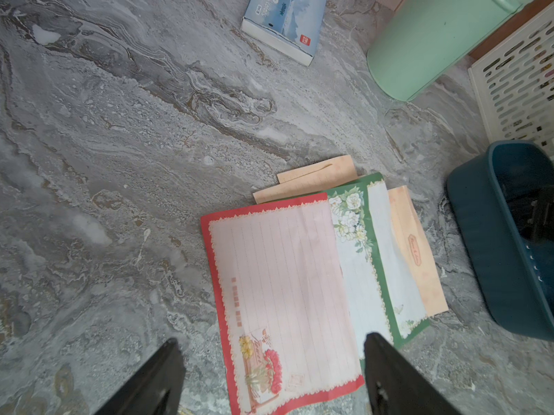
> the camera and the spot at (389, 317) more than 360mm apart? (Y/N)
N
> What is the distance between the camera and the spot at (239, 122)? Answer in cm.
26cm
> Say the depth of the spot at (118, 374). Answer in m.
0.17m
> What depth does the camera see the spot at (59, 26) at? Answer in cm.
22cm
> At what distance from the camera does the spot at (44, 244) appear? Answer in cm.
17cm
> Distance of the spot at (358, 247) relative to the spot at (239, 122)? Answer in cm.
18cm
